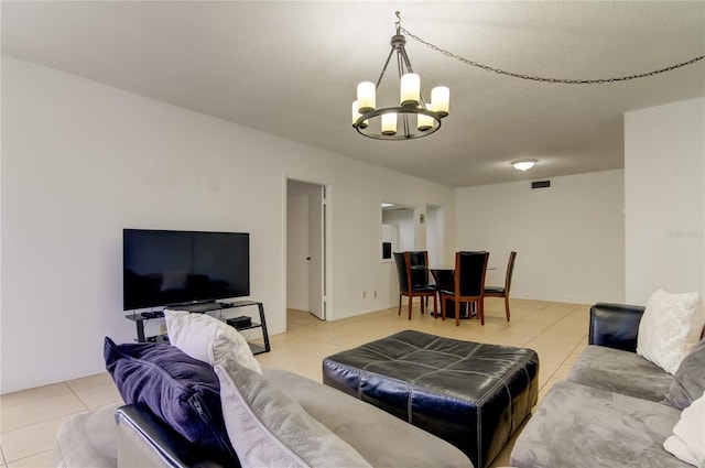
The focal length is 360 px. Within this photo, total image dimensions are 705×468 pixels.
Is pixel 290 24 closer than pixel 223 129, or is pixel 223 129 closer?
pixel 290 24

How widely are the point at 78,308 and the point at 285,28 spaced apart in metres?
2.67

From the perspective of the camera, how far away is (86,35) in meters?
2.31

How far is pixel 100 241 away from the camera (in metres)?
2.99

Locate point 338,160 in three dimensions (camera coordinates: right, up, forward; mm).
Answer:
(-200, 1070, 5203)

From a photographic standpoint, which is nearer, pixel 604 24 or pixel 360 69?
pixel 604 24

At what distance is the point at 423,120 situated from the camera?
2.52m

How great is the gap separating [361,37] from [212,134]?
209 cm

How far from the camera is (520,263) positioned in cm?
729

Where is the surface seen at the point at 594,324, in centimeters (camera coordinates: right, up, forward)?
(166, -62, 246)

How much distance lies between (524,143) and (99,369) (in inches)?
205

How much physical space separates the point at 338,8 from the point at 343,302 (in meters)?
4.00

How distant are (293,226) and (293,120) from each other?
2422 millimetres

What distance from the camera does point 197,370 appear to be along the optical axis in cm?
98

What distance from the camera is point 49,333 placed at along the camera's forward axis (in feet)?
8.99

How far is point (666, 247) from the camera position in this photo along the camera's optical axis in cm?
339

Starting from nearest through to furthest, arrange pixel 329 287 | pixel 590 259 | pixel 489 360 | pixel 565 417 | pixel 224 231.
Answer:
1. pixel 565 417
2. pixel 489 360
3. pixel 224 231
4. pixel 329 287
5. pixel 590 259

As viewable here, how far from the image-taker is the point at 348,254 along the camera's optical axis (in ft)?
17.7

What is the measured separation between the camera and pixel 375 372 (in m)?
1.93

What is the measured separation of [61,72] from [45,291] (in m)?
1.70

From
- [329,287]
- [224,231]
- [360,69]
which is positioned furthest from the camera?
[329,287]

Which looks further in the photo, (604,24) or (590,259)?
(590,259)

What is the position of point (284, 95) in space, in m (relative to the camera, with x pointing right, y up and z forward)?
(-0.60, 1.23, 3.18)
